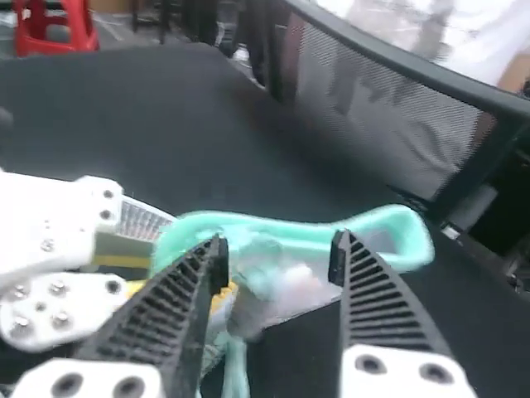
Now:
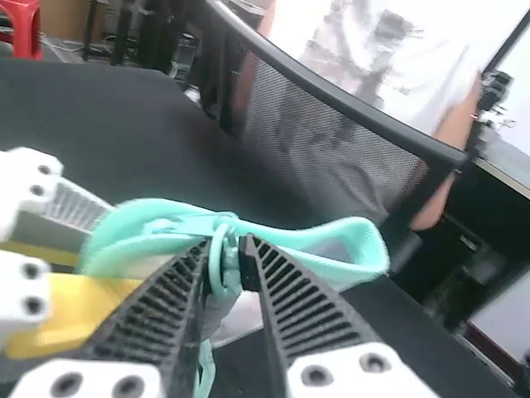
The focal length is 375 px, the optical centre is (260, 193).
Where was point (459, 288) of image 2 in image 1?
out of view
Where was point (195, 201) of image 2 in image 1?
[253, 178]
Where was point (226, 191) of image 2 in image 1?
[283, 165]
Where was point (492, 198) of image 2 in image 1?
out of view
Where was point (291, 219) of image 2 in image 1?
[351, 187]
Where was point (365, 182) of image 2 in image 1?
[430, 137]
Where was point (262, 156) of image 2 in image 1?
[317, 118]
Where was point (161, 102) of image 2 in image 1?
[211, 77]
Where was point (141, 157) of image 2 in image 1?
[198, 138]
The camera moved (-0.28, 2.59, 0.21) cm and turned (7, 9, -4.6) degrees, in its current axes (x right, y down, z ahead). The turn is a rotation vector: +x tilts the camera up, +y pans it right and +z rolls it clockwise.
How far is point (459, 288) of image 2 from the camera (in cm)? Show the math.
Same point in image 1: out of view, so can't triangulate
Estimated depth ≈ 198.9 cm
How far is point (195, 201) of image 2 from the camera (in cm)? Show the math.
Same point in image 1: (253, 178)
Lens distortion: small
Without the rotation = (253, 178) rotated by (-7, -9, 4.6) degrees = (193, 221)
Shift in y = 221 − 201 = 20 px
Pixels from centre = 221 − 193 = 28 px
Depth = (focal length × move down − pixels from centre × move ahead) / shift = (375 × 2.59 − 28 × 0.21) / 20 = (971.25 − 5.88) / 20 = 965.37 / 20 = 48.3 cm
